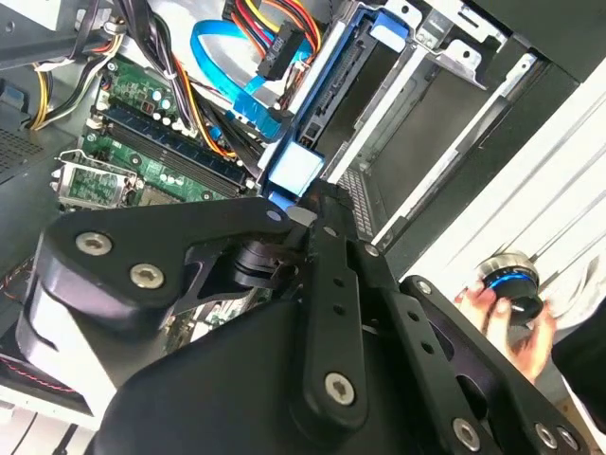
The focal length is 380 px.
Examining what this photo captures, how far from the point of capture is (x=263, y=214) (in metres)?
0.111

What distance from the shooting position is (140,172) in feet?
1.215

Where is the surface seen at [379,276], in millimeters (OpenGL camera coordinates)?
(24, -15, -114)

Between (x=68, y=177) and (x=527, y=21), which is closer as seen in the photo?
(x=527, y=21)

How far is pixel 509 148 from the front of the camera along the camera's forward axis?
0.181 m

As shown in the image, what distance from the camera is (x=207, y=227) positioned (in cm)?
9.2

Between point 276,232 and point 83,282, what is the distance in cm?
5.4

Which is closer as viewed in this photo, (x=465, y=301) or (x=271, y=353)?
(x=271, y=353)

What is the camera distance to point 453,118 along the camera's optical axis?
245 mm

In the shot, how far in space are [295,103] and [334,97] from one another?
22 mm

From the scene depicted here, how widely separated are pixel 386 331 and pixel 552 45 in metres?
0.148

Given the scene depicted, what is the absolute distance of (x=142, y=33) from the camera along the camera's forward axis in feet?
0.777

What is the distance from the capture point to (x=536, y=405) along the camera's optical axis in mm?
86

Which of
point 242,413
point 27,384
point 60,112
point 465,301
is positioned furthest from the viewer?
point 465,301

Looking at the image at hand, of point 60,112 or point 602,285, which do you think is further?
point 602,285

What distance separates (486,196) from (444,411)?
368mm

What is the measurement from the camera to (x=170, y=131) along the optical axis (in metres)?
0.334

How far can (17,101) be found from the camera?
34.7 centimetres

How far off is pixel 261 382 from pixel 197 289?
1.57 inches

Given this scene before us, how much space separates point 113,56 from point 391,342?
0.326m

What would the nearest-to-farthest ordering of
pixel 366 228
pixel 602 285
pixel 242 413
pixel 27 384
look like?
pixel 242 413
pixel 366 228
pixel 27 384
pixel 602 285

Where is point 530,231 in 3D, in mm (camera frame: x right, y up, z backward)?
(251, -7, -408)

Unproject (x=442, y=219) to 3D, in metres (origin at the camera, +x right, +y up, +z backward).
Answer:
(0.076, 0.003, -0.203)
